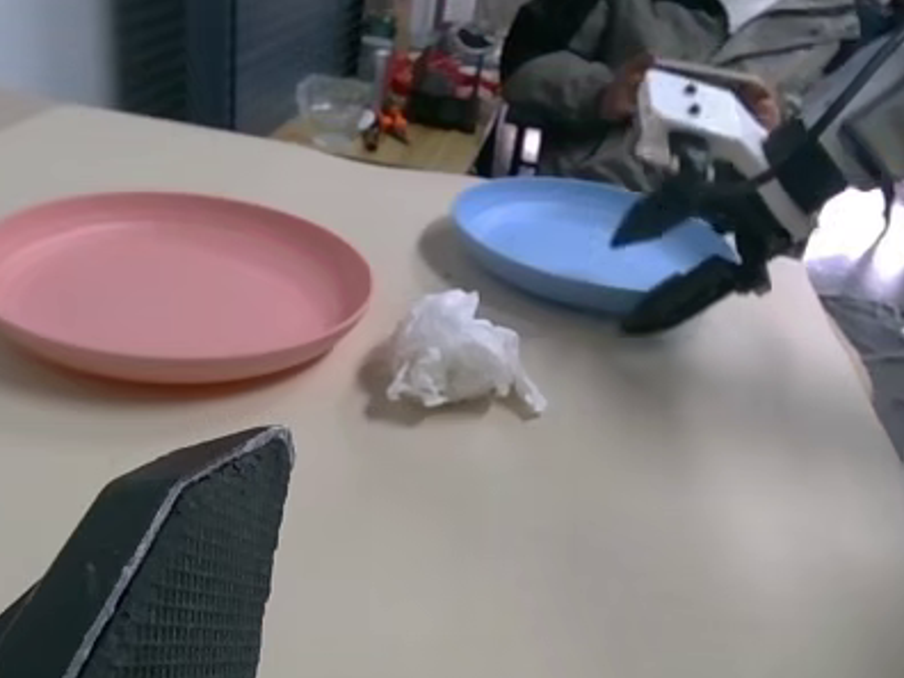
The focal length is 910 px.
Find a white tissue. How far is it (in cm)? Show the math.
Location: (453, 357)
Edge pixels: (391, 345), (519, 354)
Size in pixels = sqrt((519 - 391)^2 + (354 - 345)^2) = 128 px
Physical size ≈ 6.0 cm
Distance = focal length * physical size / size in pixels = 910 * 6.0 / 128 = 42.7 cm
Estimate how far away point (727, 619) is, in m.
0.325
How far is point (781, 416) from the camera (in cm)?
47.0
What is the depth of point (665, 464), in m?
0.410
